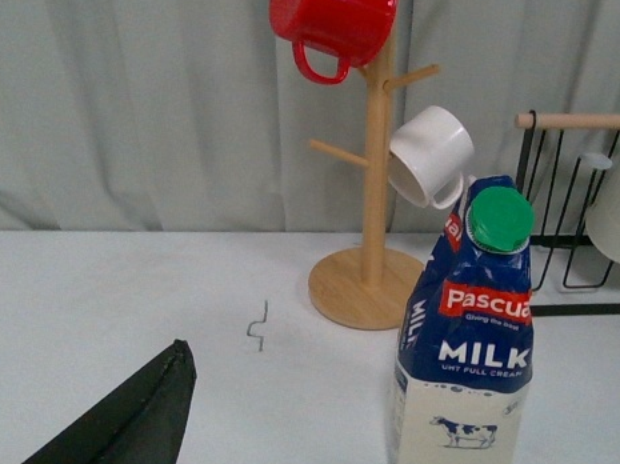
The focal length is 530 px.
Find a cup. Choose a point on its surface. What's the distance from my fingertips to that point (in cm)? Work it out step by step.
Where the fingertips would meet: at (399, 348), depth: about 10.2 cm
Cup: at (431, 148), depth: about 46.2 cm
Forward = object depth - fingertip depth = 46.2 - 10.2 = 36.0 cm
Right of the fingertips: about 5.9 cm
Down from the fingertips: about -9.7 cm
Total distance = sqrt(forward^2 + right^2 + down^2) = sqrt(36.0^2 + 5.9^2 + (-9.7)^2) = 37.7 cm
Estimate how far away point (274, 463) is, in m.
0.369
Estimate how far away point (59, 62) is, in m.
0.486
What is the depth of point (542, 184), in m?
0.571
